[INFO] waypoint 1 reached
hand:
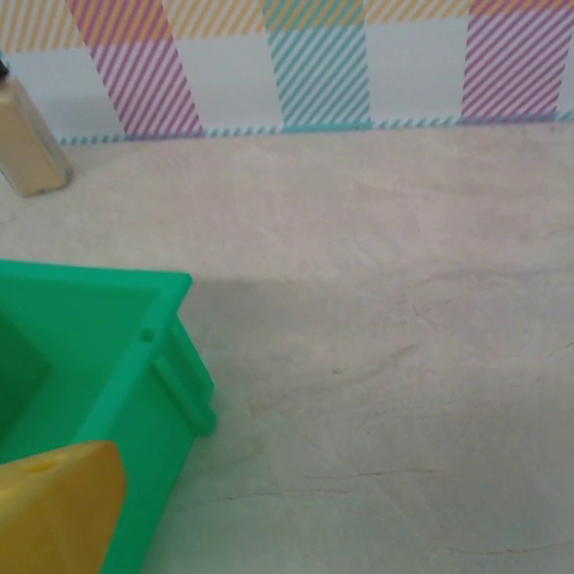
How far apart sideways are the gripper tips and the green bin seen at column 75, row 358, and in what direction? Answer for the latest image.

Left 15.1 cm

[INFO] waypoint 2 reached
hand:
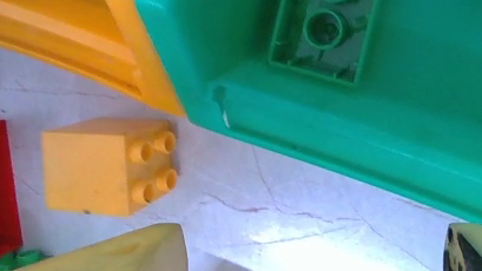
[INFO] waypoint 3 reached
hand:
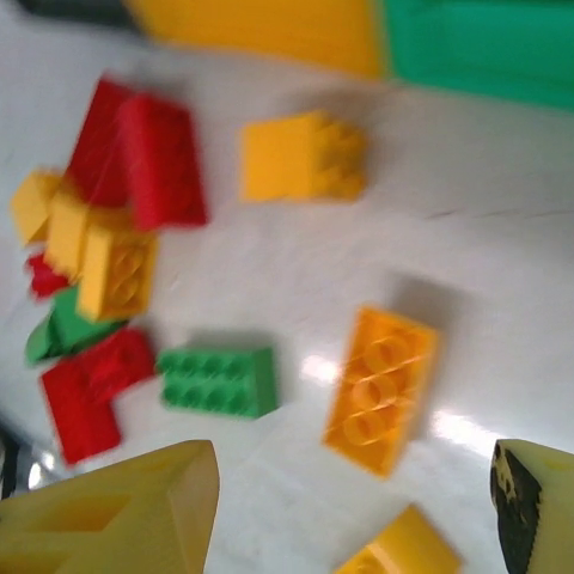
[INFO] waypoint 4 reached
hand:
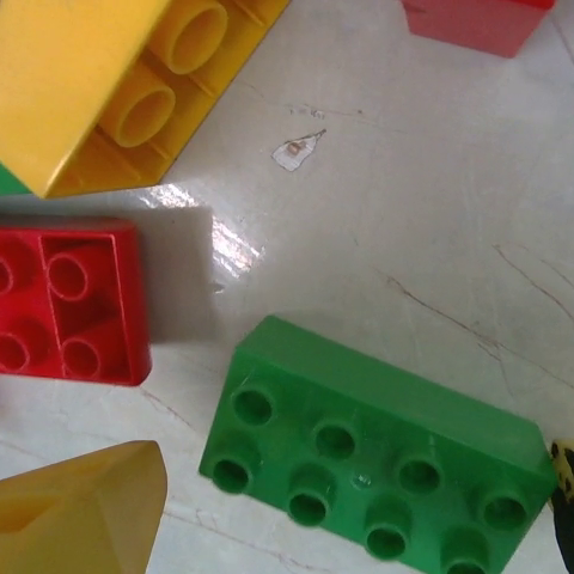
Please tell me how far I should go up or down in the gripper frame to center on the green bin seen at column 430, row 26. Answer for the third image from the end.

Up 1.5 cm

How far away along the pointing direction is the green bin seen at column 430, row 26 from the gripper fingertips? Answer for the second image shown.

8.9 cm

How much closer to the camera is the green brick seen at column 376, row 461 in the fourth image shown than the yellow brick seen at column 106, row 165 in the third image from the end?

8.6 cm

